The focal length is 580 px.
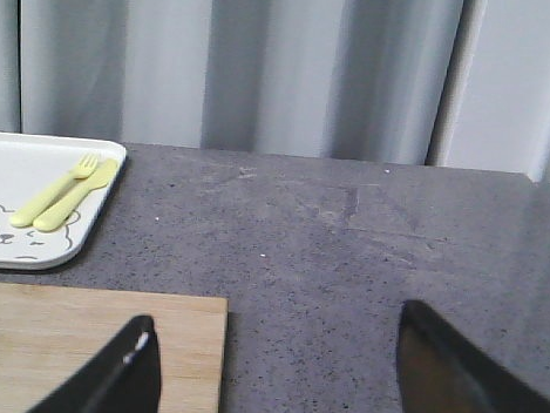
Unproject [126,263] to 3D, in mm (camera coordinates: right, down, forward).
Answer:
(-128, 49, 498)

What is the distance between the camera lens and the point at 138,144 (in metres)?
0.735

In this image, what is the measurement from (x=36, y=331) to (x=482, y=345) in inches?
12.78

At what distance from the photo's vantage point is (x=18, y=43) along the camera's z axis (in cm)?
69.4

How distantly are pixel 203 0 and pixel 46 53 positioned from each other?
20.1 cm

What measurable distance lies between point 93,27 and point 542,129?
1.895 ft

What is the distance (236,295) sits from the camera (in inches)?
18.67

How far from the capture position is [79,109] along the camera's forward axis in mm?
754

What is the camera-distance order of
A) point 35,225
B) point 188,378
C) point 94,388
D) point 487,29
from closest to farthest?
point 94,388 → point 188,378 → point 35,225 → point 487,29

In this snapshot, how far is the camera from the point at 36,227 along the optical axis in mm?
522

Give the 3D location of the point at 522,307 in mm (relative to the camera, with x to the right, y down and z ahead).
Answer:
(211, 86, 499)

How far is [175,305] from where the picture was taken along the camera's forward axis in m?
0.427

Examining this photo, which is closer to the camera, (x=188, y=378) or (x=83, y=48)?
(x=188, y=378)

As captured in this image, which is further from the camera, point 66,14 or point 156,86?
point 156,86

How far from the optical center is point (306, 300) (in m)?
0.478

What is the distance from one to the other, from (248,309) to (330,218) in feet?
0.599

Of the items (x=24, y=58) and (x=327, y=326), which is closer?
(x=327, y=326)

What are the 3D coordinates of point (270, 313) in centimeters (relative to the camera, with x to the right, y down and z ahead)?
(-0.4, 8.4, 45.7)

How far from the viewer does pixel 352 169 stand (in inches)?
28.84

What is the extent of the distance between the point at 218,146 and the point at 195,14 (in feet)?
0.560

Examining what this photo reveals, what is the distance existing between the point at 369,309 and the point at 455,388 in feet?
1.317

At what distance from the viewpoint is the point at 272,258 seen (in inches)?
20.83

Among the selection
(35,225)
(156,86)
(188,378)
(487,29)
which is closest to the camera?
(188,378)
